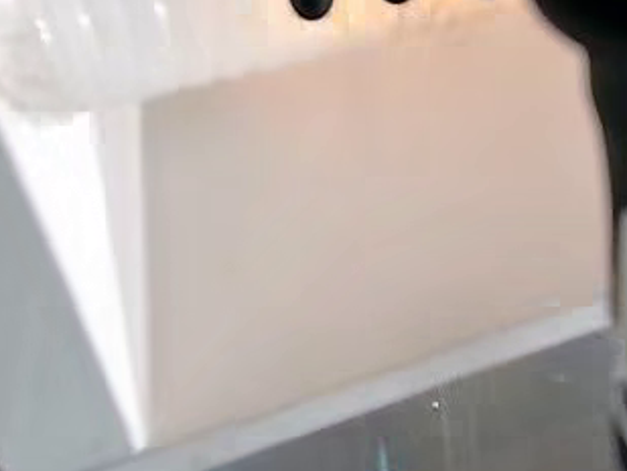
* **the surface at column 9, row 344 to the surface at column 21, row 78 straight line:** 7.7 cm.
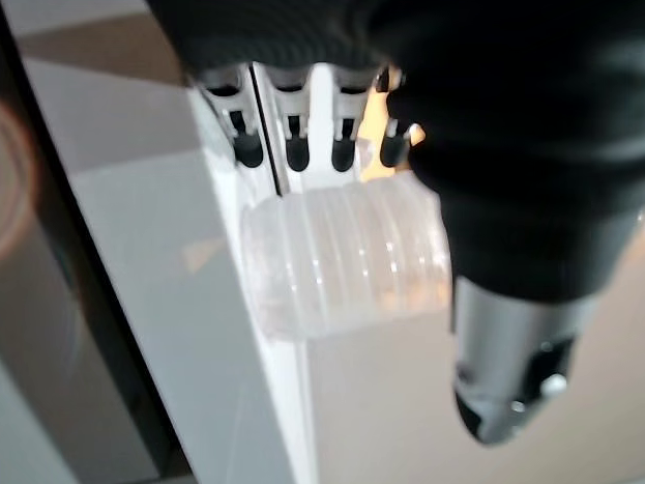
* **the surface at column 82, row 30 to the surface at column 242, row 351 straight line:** 10.3 cm.
